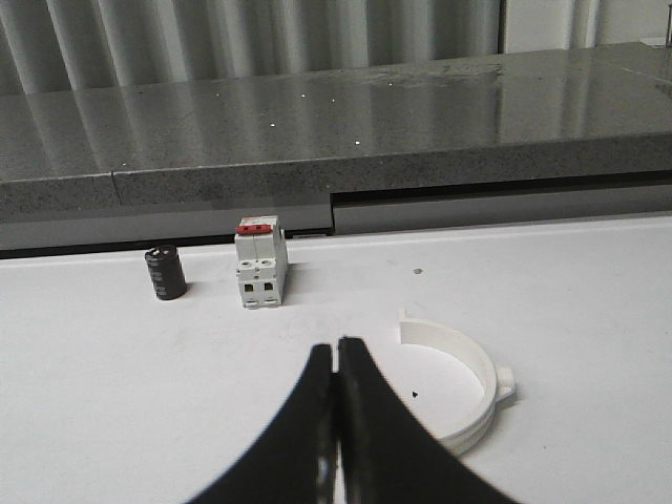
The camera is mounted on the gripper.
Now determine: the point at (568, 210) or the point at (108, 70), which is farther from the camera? the point at (108, 70)
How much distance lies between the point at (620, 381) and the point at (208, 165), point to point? 42.1 cm
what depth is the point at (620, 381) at 35.7 cm
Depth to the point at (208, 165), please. 55.2 cm
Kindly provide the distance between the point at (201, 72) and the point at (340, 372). 108.7 cm
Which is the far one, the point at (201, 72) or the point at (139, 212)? the point at (201, 72)
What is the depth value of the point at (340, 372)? 9.8 cm
